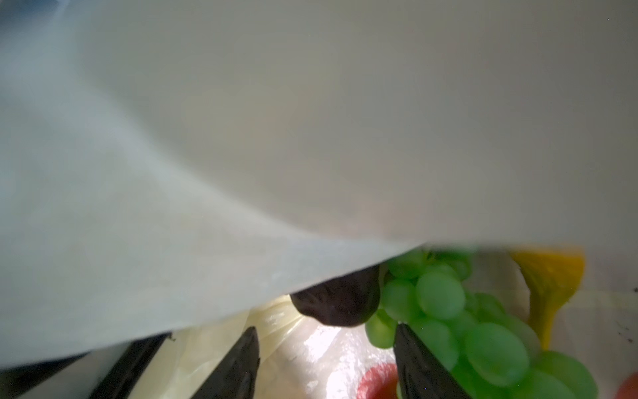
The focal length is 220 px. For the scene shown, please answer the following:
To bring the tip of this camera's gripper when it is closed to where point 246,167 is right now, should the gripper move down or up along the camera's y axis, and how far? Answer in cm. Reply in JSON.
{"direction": "up", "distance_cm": 8.2}

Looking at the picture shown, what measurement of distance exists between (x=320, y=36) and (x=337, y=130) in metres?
0.09

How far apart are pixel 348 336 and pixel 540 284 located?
11.4 centimetres

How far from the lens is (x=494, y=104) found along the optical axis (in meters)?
0.15

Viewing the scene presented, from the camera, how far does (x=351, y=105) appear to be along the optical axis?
0.592ft

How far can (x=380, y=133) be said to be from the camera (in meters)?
0.17

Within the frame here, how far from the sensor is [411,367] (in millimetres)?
75

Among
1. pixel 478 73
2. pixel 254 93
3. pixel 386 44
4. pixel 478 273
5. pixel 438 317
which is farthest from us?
pixel 254 93

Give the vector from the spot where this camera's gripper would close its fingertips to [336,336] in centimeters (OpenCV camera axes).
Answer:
(1.0, 3.1, 5.5)

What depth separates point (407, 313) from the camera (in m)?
0.11

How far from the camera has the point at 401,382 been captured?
8.5 centimetres

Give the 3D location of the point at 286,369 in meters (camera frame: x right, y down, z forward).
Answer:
(-0.024, 0.104, 0.153)

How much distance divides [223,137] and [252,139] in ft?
0.10

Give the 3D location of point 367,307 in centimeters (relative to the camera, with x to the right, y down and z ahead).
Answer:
(2.3, 4.8, 11.5)

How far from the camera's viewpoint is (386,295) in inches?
4.89

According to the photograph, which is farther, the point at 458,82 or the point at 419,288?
the point at 458,82

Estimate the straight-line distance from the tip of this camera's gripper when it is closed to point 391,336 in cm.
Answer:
4.9

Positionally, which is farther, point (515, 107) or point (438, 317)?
point (515, 107)

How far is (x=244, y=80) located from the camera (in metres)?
0.21

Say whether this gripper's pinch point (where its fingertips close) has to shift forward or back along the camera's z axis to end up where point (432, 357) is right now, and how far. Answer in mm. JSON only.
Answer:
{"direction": "back", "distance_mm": 21}

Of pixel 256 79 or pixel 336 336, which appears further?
pixel 256 79

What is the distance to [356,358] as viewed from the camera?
14.5 centimetres

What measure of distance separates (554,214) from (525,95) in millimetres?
77

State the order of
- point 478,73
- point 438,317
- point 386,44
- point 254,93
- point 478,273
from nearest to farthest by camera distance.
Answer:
1. point 438,317
2. point 478,273
3. point 478,73
4. point 386,44
5. point 254,93

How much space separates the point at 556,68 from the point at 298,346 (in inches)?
9.78

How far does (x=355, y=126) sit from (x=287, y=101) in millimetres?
65

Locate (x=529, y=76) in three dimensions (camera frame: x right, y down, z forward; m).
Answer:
(0.143, -0.083, 0.154)
